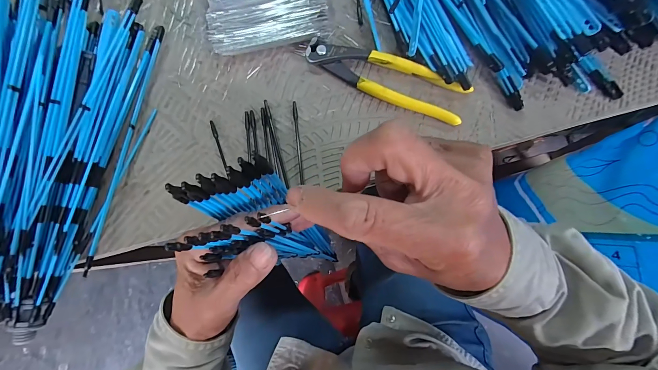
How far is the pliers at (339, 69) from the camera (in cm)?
29.7
